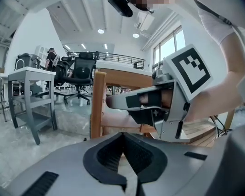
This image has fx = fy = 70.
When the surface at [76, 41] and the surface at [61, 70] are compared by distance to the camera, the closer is the surface at [61, 70].
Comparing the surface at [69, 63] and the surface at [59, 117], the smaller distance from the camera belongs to the surface at [59, 117].
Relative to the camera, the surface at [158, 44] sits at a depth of 4.62m.
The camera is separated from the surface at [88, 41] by 5.41m.
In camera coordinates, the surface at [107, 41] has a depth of 5.60m.
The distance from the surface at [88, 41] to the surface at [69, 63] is 6.59m.
